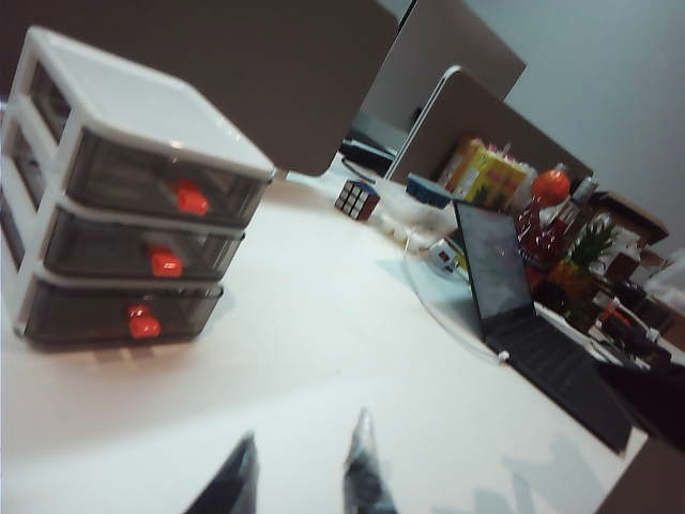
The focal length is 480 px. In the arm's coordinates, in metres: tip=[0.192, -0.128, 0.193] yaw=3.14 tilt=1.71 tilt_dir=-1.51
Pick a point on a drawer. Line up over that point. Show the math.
Drawer: at (84, 248)
Where the gripper would land: below the picture
Gap right in the picture ~ -0.127 m
Gap up in the picture ~ 0.207 m
Picture right, in the arm's axes = (cos(yaw), sin(yaw)) = (cos(3.14), sin(3.14)) = (-1.000, 0.002)
Picture up, in the arm's axes = (-sin(yaw), cos(yaw)) = (-0.002, -1.000)
Move = gap right * picture right + gap up * picture up = -0.127 * (-1.000, 0.002) + 0.207 * (-0.002, -1.000) = (0.127, -0.207) m
Target = tip + move = (0.192, -0.128) + (0.127, -0.207) = (0.319, -0.335) m
Length of the move = sqrt(0.127**2 + (-0.207)**2) = 0.243 m
Lined up before the move (within 0.02 m)? 0.243 >= 0.02, so no
